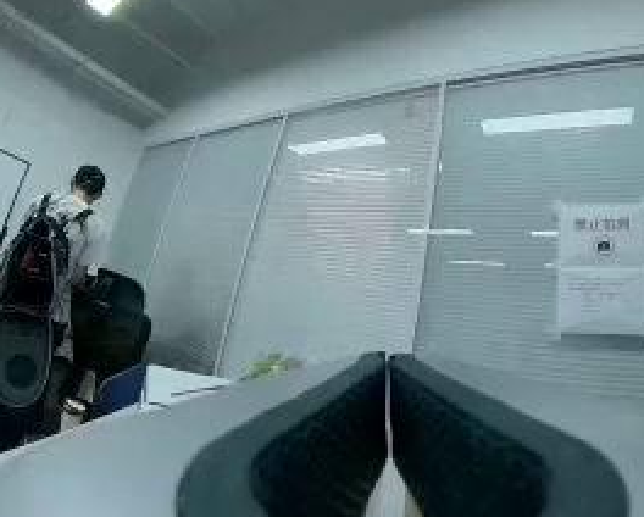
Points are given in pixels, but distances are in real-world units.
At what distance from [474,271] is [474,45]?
1.276 meters

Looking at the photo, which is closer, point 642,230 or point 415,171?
point 642,230

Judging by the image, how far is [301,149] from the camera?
2.358 m

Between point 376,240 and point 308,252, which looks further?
point 308,252

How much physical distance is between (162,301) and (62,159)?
214.9 cm

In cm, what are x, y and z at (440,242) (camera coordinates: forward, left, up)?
(162.1, -53.2, 6.0)

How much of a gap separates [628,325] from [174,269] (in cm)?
299.9

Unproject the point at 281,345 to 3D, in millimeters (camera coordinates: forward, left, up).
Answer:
(2116, 226, -484)

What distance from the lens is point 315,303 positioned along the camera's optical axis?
2.018m

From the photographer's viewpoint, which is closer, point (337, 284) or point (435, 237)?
point (435, 237)

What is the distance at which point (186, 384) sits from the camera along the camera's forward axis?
917mm

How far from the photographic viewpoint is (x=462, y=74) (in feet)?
5.426

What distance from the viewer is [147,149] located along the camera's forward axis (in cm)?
409.7

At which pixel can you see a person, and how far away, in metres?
(71, 249), 1.992 metres

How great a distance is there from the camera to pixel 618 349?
3.596 ft

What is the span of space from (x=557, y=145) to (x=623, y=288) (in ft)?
2.191

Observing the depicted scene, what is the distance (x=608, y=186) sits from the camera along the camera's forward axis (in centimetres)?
117.6

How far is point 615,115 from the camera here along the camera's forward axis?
117.4cm
